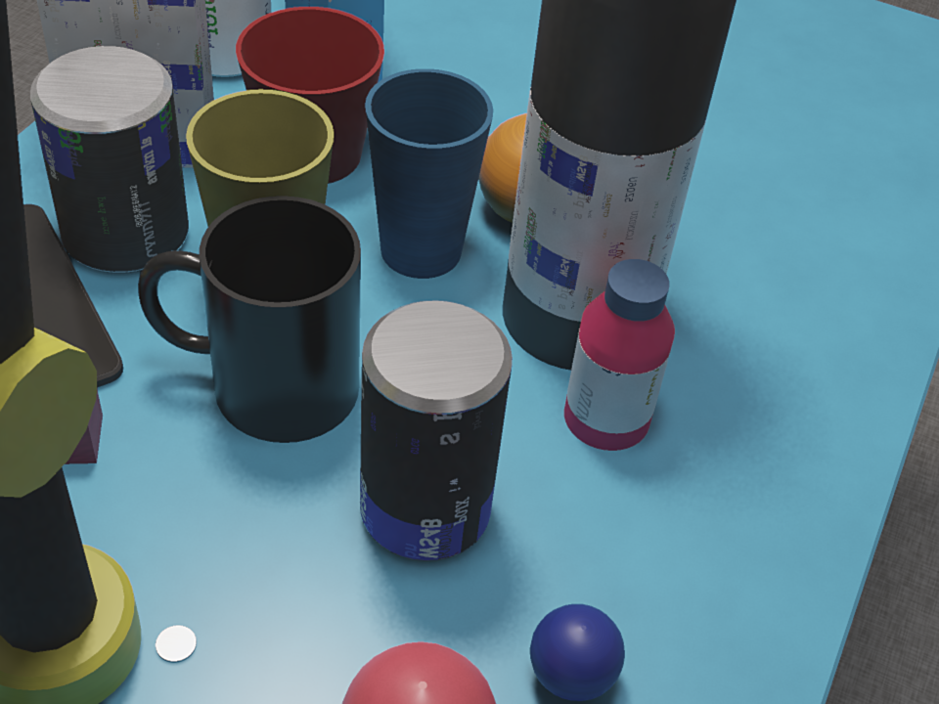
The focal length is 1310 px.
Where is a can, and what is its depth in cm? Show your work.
Position in the image: (431, 427)
Endpoints: (361, 429), (501, 433)
Apparent size = sqrt((501 - 361)**2 + (433 - 429)**2) = 140 px
Actual size ~ 6.3 cm
Distance = focal length * actual size / apparent size = 1310 * 6.3 / 140 = 59.0 cm
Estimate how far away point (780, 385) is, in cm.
73.5
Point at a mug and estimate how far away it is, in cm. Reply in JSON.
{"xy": [273, 345], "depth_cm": 62.8}
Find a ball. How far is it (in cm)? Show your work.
Position in the image: (577, 652)
Endpoints: (543, 618), (611, 686)
Apparent size = sqrt((611 - 543)**2 + (686 - 618)**2) = 96 px
Actual size ~ 4.1 cm
Distance = focal length * actual size / apparent size = 1310 * 4.1 / 96 = 55.9 cm
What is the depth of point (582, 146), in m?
0.619
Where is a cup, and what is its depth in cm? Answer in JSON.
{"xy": [317, 65], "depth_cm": 83.2}
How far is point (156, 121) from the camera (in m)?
0.693
